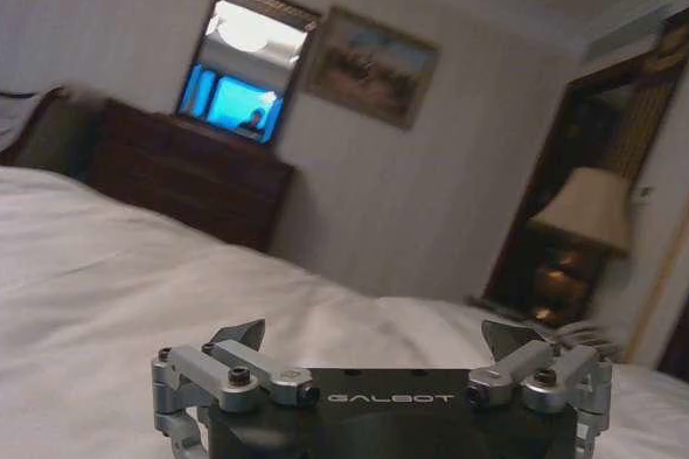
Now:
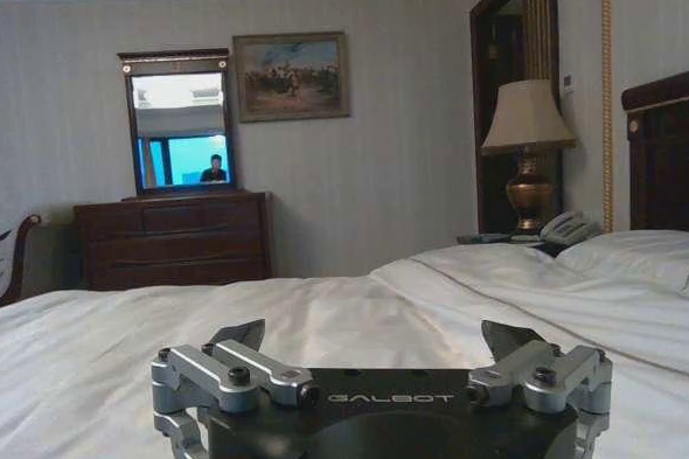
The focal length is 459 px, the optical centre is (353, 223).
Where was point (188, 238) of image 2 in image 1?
[203, 178]
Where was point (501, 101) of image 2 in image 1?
[572, 182]
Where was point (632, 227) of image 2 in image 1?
[657, 367]
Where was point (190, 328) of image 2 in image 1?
[178, 282]
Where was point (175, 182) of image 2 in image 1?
[210, 119]
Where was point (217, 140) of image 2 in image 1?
[268, 97]
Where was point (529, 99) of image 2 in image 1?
[602, 193]
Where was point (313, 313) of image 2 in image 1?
[316, 323]
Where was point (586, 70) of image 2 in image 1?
[671, 190]
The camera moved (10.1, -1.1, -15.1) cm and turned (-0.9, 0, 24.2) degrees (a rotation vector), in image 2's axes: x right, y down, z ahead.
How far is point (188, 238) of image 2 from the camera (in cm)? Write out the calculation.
Same point in image 1: (203, 178)
Lens distortion: small
With the camera's turn undone = (203, 178) rotated by (0.9, 0, -24.2) degrees = (196, 236)
Parallax in x = 196 - 188 = 8 px, too small to triangulate
Estimated depth: about 281.9 cm
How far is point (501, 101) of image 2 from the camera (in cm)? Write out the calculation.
Same point in image 1: (572, 182)
Lens distortion: small
With the camera's turn undone = (572, 182) rotated by (0.9, 0, -24.2) degrees = (535, 88)
Parallax in x = 535 - 501 = 34 px
Pixels from centre = 535 - 353 = 182 px
Depth = (focal length * move right - pixels from centre * move ahead) / parallax = (459 * 10.1 - 182 * (-15.1)) / 34 = (4635.9 - (-2748.2)) / 34 = 7384.1 / 34 = 217.2 cm
